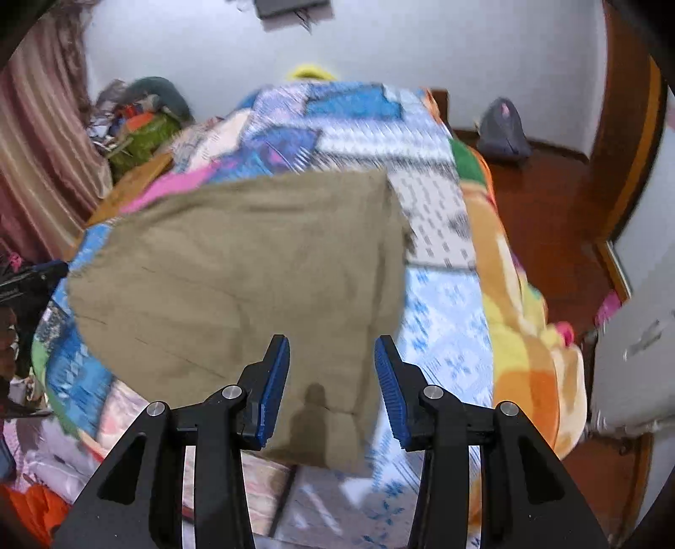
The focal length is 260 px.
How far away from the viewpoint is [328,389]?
156 millimetres

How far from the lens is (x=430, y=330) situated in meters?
0.203

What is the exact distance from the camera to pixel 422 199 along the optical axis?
320 millimetres

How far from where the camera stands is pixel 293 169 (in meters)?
0.379

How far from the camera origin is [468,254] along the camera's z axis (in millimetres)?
254

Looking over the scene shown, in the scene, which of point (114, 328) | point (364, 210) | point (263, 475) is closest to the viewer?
point (263, 475)

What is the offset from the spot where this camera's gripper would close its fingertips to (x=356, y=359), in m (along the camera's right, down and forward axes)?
(0.017, 0.015, 0.037)

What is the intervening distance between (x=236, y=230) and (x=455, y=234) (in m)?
0.240

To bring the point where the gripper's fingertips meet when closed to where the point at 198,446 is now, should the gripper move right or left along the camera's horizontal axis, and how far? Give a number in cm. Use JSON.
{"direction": "left", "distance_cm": 3.6}

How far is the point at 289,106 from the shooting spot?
627 mm

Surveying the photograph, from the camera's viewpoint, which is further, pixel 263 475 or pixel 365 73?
pixel 365 73

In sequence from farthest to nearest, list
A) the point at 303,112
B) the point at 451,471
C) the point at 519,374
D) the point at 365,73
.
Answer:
1. the point at 365,73
2. the point at 303,112
3. the point at 519,374
4. the point at 451,471

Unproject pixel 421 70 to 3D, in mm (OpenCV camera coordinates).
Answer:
(544, -1240, 1094)

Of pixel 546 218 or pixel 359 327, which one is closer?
pixel 359 327

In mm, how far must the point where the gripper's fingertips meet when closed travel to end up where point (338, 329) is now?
52

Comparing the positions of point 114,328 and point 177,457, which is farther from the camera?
point 114,328

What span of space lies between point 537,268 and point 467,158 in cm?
75.9

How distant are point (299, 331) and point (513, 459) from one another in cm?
15.4

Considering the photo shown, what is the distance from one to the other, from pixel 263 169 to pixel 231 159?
0.298ft

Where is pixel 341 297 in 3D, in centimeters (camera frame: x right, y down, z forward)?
(0.9, 1.3, 19.6)

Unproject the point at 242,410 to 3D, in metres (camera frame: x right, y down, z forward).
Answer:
(-0.027, 0.041, 0.072)

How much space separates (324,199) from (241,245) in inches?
4.34

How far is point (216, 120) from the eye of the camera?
3.157ft

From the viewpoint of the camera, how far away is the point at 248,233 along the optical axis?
0.787 feet

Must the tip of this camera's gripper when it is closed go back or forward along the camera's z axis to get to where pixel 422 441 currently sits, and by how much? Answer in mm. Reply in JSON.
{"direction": "back", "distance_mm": 68}

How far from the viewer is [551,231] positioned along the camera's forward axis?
0.885 m

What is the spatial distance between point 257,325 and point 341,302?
6.5 cm
